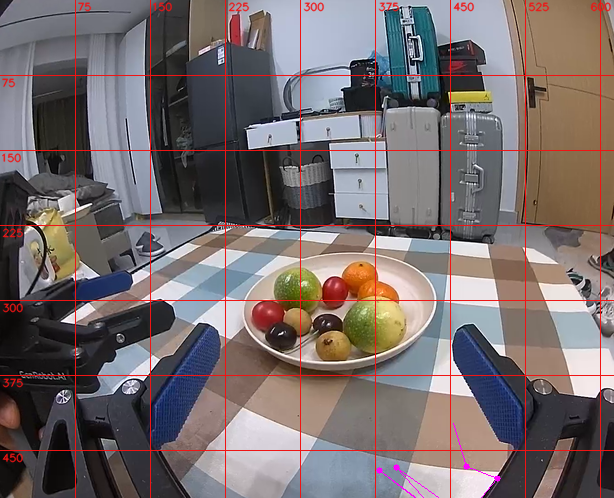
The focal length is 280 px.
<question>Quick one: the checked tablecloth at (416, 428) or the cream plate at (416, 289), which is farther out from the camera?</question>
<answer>The cream plate</answer>
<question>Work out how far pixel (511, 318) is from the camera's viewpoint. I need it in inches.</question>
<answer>Approximately 9.1 in</answer>
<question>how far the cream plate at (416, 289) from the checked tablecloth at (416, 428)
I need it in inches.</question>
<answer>Approximately 6.5 in</answer>
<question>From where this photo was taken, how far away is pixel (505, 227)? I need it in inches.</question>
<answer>Approximately 61.7 in</answer>
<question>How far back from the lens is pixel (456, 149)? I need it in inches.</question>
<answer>Approximately 49.4 in</answer>
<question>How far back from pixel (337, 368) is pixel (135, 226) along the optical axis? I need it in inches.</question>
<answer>Approximately 104.9 in</answer>
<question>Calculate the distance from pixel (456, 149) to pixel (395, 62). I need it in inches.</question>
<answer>Approximately 23.7 in</answer>
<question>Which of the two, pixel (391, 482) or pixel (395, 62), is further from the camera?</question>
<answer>Pixel (395, 62)</answer>
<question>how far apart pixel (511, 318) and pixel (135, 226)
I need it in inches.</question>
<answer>Approximately 136.4 in</answer>
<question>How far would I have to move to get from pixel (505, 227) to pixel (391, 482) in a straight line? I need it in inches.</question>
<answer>Approximately 77.0 in</answer>
